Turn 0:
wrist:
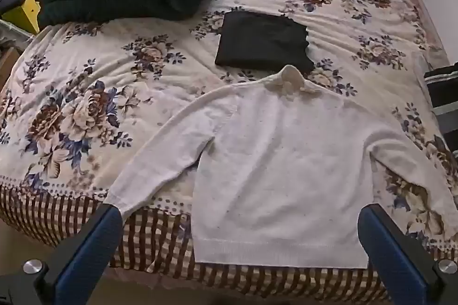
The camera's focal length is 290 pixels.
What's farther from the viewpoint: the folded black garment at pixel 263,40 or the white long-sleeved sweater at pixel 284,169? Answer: the folded black garment
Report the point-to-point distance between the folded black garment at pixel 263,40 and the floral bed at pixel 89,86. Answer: 61.1 cm
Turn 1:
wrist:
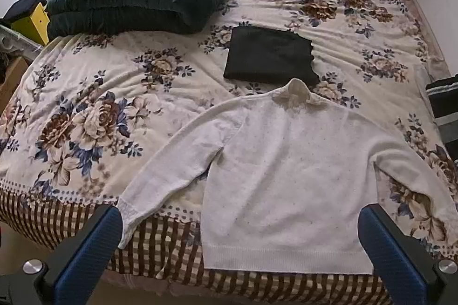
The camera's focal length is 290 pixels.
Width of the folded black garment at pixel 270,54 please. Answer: 29.7 cm
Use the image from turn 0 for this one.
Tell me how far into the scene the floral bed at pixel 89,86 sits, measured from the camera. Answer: 85.1 cm
